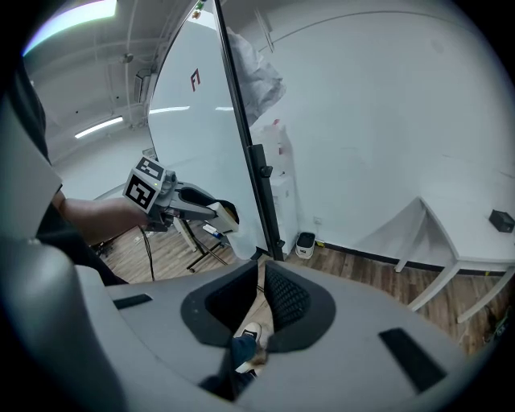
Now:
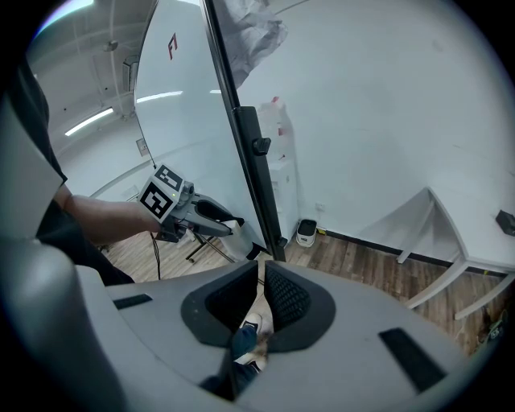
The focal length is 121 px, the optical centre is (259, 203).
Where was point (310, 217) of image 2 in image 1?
[308, 230]
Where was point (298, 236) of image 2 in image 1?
[297, 248]
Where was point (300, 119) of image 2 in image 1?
[298, 139]
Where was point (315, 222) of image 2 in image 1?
[313, 235]
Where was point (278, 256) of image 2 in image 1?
[277, 256]
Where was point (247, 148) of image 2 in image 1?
[256, 173]
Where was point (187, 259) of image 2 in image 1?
[188, 269]
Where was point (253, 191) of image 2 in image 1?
[259, 203]
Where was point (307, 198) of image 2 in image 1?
[306, 212]
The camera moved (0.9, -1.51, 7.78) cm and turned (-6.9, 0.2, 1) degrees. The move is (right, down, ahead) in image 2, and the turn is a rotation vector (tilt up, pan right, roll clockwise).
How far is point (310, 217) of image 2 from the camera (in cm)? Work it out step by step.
In image 1: (308, 230)
Lens distortion: small
Without the rotation = (308, 230) rotated by (6.9, -0.2, -1) degrees = (307, 214)
Parallax in x = 307 - 310 = -3 px, too small to triangulate
Estimated depth ≈ 126.8 cm
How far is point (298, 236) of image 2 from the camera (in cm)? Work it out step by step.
In image 1: (297, 248)
Lens distortion: small
Without the rotation = (297, 248) rotated by (6.9, -0.2, -1) degrees = (296, 231)
Parallax in y = 231 - 236 = -5 px, too small to triangulate
Estimated depth ≈ 121.0 cm
